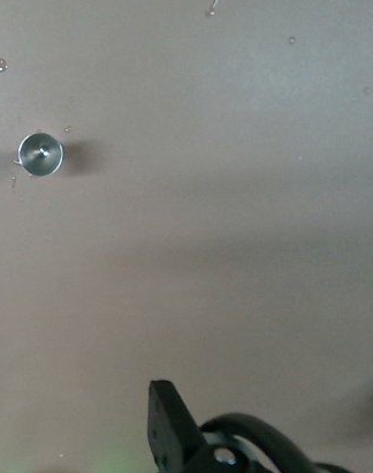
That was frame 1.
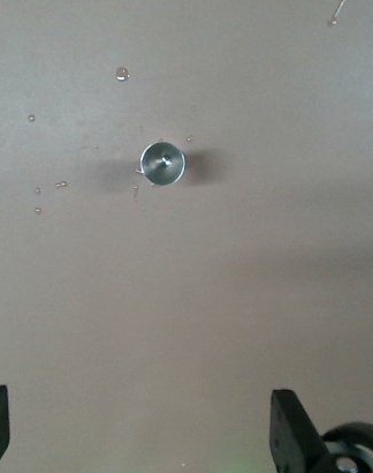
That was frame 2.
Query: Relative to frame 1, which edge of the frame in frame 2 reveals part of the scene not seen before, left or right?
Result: left
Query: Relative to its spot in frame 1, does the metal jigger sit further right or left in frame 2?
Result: right
